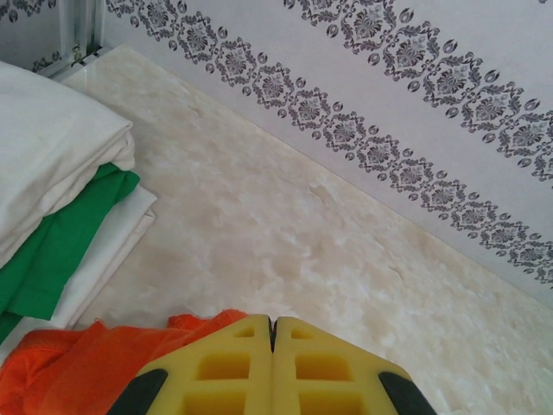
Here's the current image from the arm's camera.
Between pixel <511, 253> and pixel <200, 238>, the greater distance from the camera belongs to pixel <511, 253>.
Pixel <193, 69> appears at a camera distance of 49.1 centimeters.
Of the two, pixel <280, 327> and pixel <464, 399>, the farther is pixel <464, 399>.
